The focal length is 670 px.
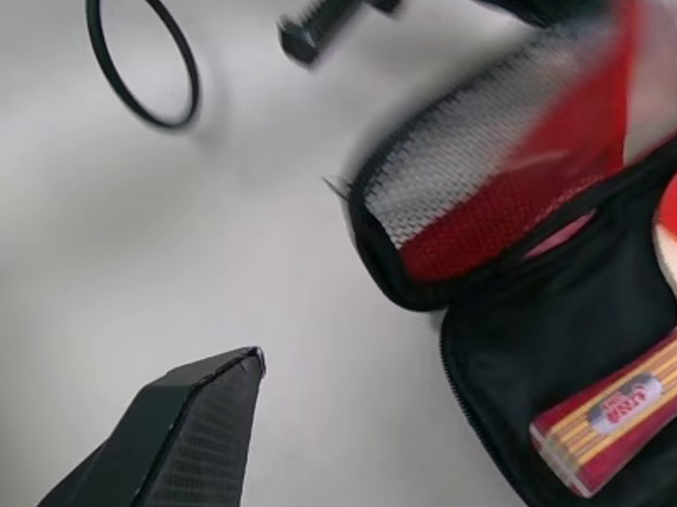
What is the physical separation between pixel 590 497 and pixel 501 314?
0.257ft

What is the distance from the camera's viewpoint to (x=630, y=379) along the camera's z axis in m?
0.243

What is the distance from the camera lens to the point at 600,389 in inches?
9.50

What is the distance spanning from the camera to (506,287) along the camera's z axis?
0.879ft

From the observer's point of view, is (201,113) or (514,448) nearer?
(514,448)

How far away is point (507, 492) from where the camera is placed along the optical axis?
238mm

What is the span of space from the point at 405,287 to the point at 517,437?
74 millimetres

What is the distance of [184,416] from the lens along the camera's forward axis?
76mm

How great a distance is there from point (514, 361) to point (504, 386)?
1.1 centimetres

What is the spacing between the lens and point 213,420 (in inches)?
3.31

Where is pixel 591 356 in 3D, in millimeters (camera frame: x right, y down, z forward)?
(100, 40, 252)

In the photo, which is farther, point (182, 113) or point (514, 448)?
point (182, 113)

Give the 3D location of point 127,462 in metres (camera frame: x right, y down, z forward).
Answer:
(-0.022, 0.021, 0.069)

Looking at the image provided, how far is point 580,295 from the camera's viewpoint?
266mm

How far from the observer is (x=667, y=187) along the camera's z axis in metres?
0.295

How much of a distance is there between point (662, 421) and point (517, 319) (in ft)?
0.220

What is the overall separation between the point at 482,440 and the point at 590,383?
4.7 centimetres

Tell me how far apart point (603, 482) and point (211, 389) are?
0.614ft

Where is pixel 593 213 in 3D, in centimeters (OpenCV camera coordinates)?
(11.0, -1.8, 28.0)

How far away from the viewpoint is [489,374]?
25.4cm
